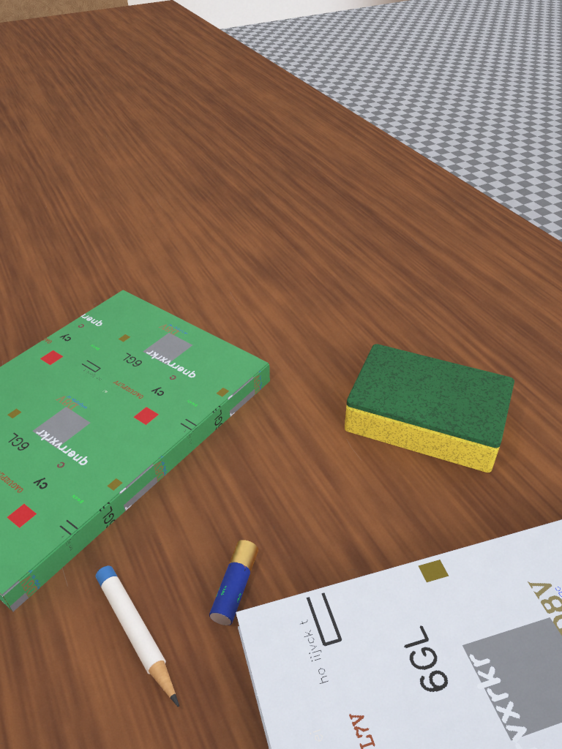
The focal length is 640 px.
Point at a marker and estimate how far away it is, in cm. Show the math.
Position in the image: (135, 630)
Opposite edges: (100, 568), (179, 706)
Size in the image = √((179 - 100)² + (706 - 568)²) = 159 px
Actual size ≈ 9.5 cm
Depth = focal length · actual size / size in the image = 640 · 9.5 / 159 = 38.2 cm
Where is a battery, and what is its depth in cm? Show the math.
Position in the image: (233, 583)
Opposite edges: (218, 623), (248, 541)
Size in the image = √((248 - 218)² + (623 - 541)²) = 87 px
Actual size ≈ 5.1 cm
Depth = focal length · actual size / size in the image = 640 · 5.1 / 87 = 37.5 cm
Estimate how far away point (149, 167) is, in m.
0.822
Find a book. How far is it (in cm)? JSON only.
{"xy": [103, 426], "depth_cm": 46.5}
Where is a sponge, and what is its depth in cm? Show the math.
Position in the image: (430, 407)
Opposite edges: (355, 382), (504, 426)
Size in the image = √((504 - 355)² + (426 - 382)²) = 155 px
Actual size ≈ 10.9 cm
Depth = focal length · actual size / size in the image = 640 · 10.9 / 155 = 45.0 cm
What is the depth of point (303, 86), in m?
1.035
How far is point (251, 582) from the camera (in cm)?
39.5
